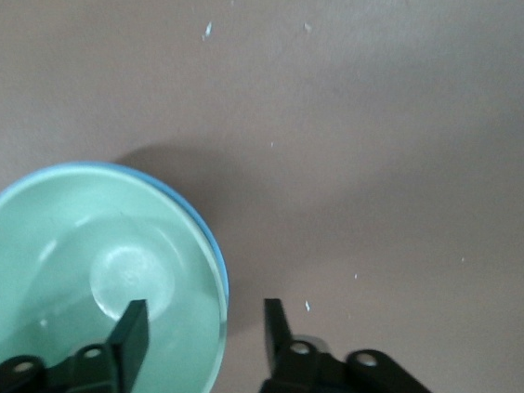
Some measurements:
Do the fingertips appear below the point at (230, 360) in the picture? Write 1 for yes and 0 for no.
0

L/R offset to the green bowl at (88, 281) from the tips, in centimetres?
7.4cm to the left

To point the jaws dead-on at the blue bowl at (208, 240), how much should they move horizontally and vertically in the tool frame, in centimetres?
0.1cm to the right, then 3.2cm up

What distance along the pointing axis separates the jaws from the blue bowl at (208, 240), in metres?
Approx. 0.013m

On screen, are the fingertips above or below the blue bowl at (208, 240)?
Below

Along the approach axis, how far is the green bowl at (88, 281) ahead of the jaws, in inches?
Approx. 2.1in

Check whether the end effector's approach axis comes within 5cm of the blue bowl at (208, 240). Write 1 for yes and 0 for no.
1

